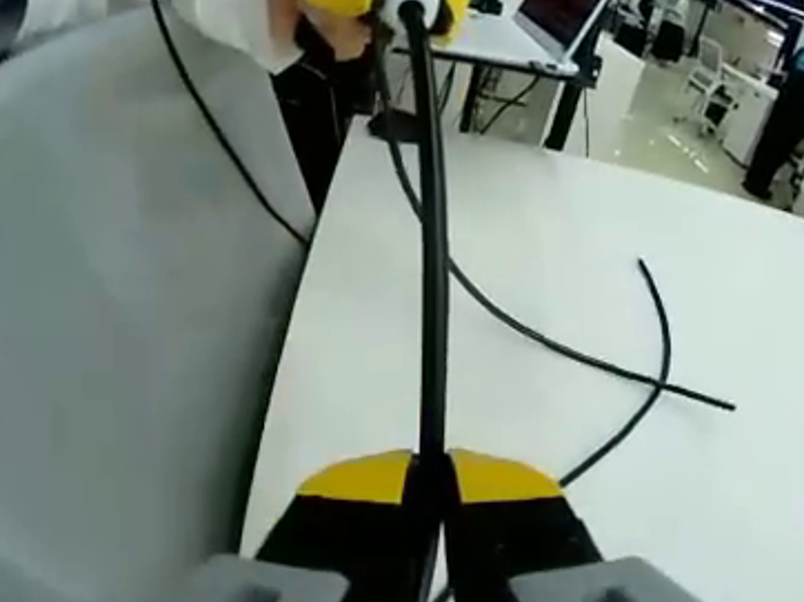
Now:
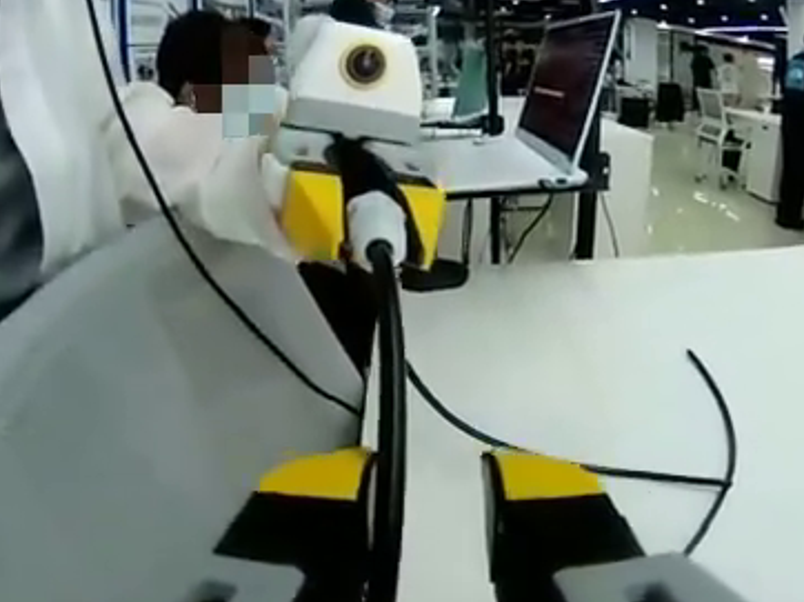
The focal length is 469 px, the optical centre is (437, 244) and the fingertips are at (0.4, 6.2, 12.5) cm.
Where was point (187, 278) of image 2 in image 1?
[165, 75]
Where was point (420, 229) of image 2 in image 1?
[452, 8]
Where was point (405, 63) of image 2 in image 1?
out of view
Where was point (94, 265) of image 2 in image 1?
[73, 42]
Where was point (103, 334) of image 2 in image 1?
[68, 114]
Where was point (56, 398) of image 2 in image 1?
[7, 174]
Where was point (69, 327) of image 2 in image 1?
[35, 101]
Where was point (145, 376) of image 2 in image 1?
[102, 170]
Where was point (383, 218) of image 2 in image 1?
out of view
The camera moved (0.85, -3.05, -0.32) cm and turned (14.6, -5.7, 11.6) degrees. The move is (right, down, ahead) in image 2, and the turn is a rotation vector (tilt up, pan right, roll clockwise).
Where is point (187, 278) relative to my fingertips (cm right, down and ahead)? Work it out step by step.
Same point in image 1: (165, 75)
Lens distortion: too large to triangulate
Estimated depth ≈ 29.4 cm
Right of the camera ≈ -17.4 cm
Down from the camera ≈ 2.4 cm
Offset = (right, down, depth) - fingertips = (-17.4, 2.4, 29.4) - (0.4, 6.2, 12.5) = (-17.8, -3.8, 16.9) cm
Between the fingers? no
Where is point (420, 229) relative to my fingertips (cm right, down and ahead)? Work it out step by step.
Same point in image 1: (452, 8)
Lens distortion: too large to triangulate
Estimated depth ≈ 18.4 cm
Right of the camera = (x - centre x) × depth / focal length = (420 - 437) × 18.4 / 469 = -0.7 cm
Down from the camera = (y - centre y) × depth / focal length = (229 - 244) × 18.4 / 469 = -0.6 cm
Offset = (right, down, depth) - fingertips = (-0.7, -0.6, 18.4) - (0.4, 6.2, 12.5) = (-1.1, -6.8, 5.9) cm
Between the fingers? no
